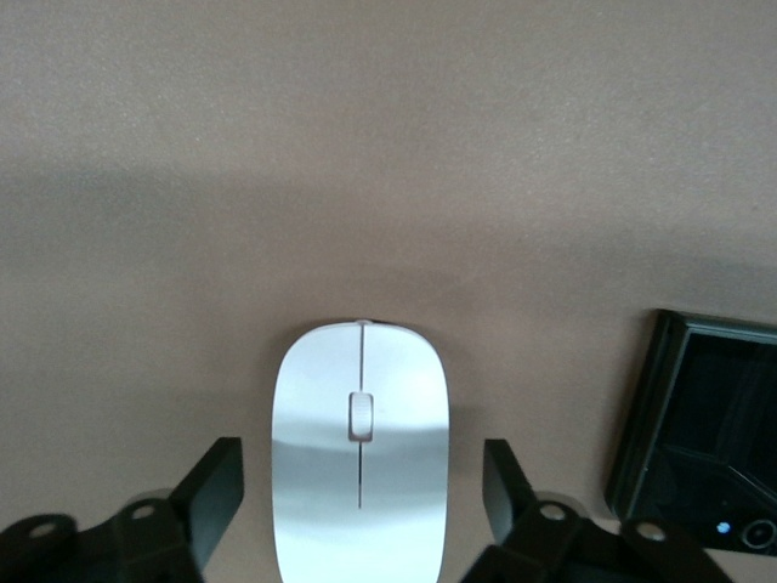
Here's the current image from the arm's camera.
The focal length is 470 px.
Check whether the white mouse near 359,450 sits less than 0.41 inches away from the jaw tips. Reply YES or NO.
NO
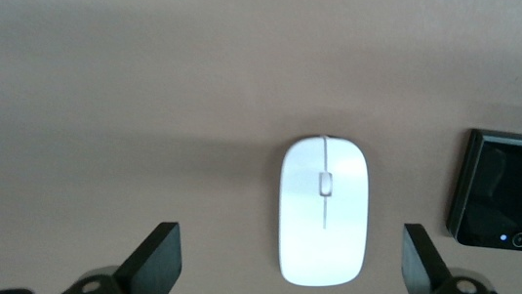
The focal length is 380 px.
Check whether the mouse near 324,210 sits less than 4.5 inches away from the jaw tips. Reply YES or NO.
YES
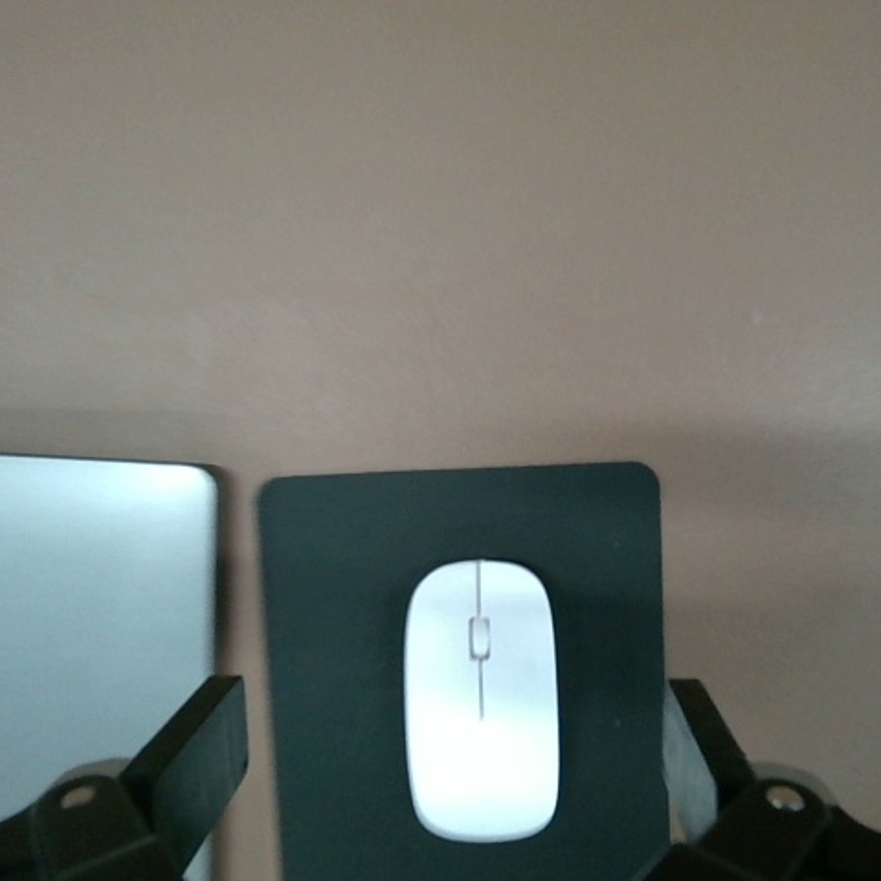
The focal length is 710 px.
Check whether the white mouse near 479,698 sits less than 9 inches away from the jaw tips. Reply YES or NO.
YES
